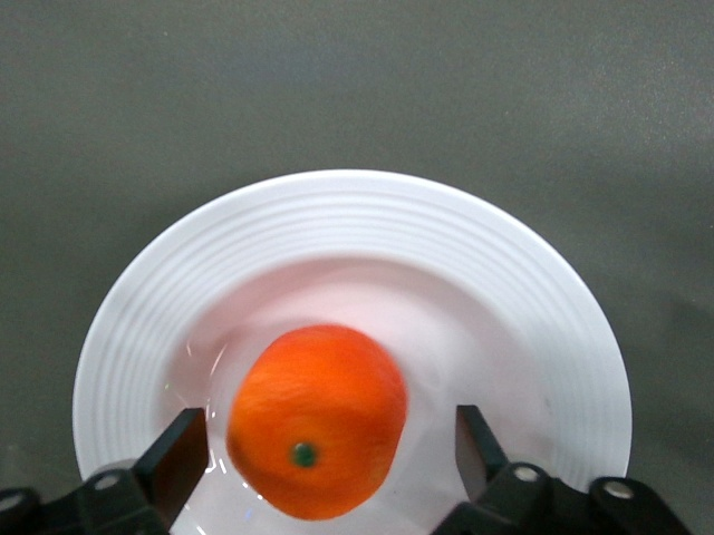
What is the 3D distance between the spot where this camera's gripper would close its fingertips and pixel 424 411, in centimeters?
4.2

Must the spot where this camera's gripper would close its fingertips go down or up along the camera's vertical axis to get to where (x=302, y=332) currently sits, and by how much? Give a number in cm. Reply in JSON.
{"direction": "up", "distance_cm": 3.9}

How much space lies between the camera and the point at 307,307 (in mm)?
171

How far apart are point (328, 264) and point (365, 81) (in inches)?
2.92

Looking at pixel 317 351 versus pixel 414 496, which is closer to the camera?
pixel 317 351

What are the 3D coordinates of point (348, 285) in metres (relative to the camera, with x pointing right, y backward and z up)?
(-0.005, -0.169, -0.005)

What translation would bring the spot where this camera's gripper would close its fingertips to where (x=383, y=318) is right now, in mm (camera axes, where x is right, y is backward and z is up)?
(19, -9, 44)

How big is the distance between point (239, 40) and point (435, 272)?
11.8cm

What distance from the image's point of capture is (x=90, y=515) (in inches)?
3.66

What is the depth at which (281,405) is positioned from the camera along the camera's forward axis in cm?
13.5

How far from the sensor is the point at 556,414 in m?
0.169

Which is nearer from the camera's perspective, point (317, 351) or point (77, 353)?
point (317, 351)

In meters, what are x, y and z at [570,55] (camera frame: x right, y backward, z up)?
(0.081, -0.166, 0.084)

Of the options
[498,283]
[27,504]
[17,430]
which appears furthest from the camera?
[17,430]

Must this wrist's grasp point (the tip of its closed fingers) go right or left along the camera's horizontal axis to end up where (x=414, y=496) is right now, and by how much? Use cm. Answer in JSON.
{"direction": "right", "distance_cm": 3.4}

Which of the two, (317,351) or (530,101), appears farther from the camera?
(530,101)

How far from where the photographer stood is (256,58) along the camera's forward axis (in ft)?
0.554

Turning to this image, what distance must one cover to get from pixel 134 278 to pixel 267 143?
0.239 feet

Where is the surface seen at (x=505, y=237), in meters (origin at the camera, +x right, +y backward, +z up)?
(0.051, -0.152, 0.012)

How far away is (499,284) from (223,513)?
0.508 feet

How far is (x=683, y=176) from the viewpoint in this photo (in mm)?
175

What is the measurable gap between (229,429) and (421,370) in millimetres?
78

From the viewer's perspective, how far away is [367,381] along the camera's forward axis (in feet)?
0.476

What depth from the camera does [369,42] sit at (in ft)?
0.547

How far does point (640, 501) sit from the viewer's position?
9.3cm

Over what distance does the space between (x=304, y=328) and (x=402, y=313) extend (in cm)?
3.9

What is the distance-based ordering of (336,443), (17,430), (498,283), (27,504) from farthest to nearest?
(17,430) > (498,283) > (336,443) > (27,504)
